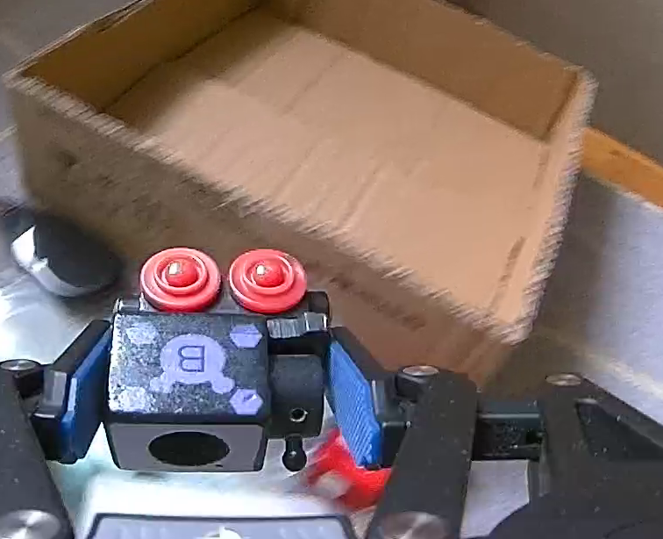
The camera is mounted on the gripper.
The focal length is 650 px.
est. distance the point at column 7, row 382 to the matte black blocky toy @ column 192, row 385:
4.1 cm
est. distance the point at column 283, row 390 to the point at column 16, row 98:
21.9 cm
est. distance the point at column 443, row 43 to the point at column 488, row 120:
6.3 cm
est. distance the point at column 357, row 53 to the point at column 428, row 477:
42.9 cm
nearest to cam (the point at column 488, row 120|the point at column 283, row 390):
the point at column 283, row 390
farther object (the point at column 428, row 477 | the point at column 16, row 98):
the point at column 16, row 98
